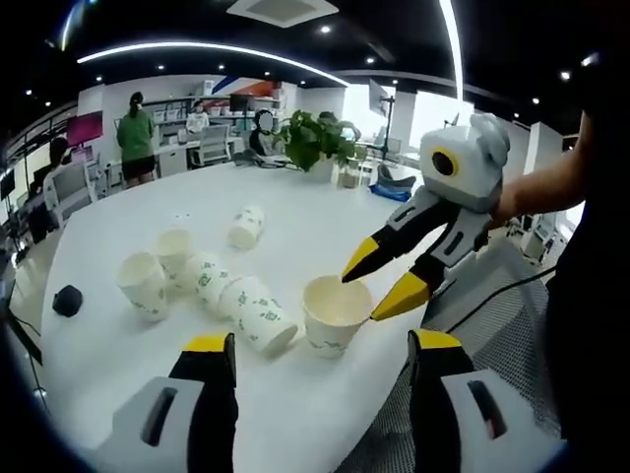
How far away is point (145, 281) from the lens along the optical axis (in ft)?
0.602

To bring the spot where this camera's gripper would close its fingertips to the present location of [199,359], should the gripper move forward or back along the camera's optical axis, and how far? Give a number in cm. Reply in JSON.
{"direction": "back", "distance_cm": 5.8}

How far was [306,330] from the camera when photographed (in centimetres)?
21.0

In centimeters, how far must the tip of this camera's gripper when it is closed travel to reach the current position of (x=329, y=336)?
7.8

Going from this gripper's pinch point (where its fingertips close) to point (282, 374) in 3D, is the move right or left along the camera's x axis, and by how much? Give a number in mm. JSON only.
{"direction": "left", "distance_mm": 40}

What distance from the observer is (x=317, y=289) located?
219 mm

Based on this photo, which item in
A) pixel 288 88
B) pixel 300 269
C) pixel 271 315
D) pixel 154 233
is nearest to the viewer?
pixel 271 315

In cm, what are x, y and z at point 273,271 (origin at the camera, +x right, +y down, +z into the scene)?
(-8.1, 6.1, 35.5)

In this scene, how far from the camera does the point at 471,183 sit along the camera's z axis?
132mm

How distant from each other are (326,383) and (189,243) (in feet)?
0.866

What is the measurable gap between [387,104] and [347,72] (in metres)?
3.640

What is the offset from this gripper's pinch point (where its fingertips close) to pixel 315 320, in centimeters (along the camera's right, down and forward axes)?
(-0.1, 2.6, 5.5)

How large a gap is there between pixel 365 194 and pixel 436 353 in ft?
2.535

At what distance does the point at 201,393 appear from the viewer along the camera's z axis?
4.6cm

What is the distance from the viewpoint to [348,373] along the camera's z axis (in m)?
0.206

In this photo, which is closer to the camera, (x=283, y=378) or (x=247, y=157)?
(x=283, y=378)

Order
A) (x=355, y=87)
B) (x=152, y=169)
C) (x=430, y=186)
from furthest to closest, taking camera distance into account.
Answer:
(x=355, y=87) > (x=152, y=169) > (x=430, y=186)

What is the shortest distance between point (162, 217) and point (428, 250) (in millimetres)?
636

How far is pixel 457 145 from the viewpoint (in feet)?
0.405

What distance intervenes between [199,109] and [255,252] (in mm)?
4405

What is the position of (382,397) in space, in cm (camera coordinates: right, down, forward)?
(7.2, 18.4, 17.8)

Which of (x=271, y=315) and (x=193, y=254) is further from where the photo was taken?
(x=193, y=254)

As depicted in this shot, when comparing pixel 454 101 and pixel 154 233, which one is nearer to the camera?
pixel 154 233

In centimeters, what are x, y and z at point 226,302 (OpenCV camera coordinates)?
(-10.8, 7.6, 21.6)

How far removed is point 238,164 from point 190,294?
92.8 centimetres

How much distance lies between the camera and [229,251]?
0.387 meters

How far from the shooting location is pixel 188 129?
10.066 ft
